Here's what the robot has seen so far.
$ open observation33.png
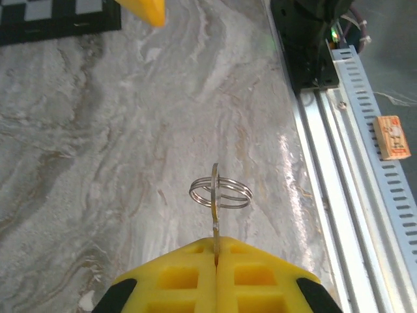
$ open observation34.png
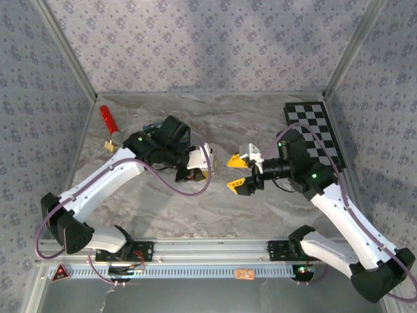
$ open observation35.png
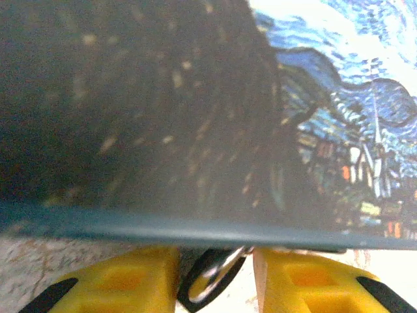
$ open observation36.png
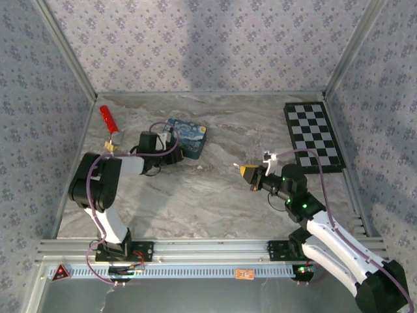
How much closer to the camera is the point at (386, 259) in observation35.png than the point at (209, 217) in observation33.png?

116 millimetres.

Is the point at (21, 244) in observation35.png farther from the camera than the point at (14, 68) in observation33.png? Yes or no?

No.

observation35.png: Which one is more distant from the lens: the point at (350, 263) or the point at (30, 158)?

The point at (350, 263).

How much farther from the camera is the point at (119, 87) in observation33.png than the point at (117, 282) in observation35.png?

317 millimetres.

